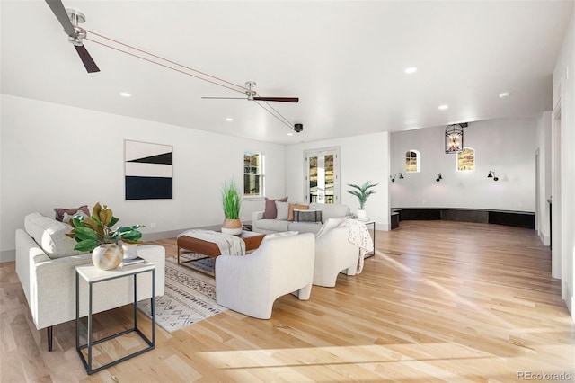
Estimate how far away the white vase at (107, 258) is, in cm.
191.0
